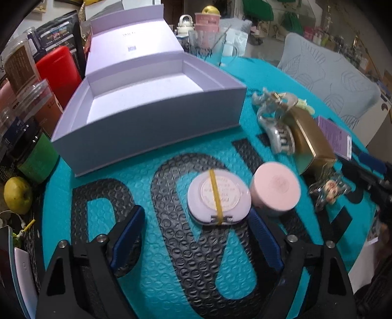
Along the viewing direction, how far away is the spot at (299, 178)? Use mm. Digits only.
144
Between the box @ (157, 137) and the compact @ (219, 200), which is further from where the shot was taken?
box
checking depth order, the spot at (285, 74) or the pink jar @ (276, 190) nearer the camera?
pink jar @ (276, 190)
